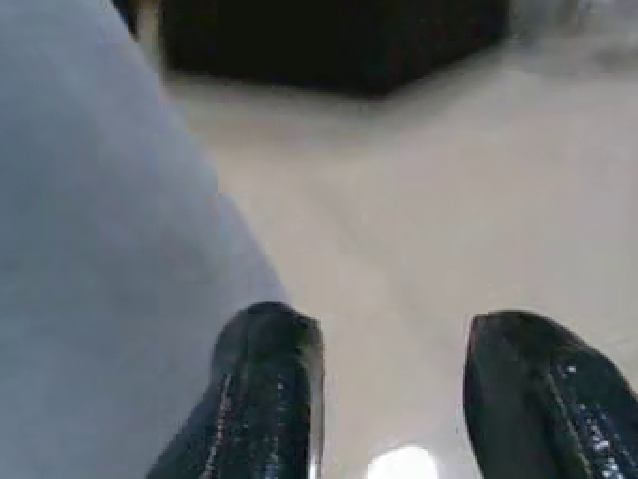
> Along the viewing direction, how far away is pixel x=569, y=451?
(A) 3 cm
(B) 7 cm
(B) 7 cm
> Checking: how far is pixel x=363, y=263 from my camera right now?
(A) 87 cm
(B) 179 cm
(A) 87 cm
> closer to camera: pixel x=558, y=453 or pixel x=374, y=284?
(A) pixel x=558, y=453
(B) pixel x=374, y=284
(A) pixel x=558, y=453
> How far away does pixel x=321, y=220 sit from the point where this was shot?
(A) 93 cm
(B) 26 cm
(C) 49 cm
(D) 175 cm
(A) 93 cm
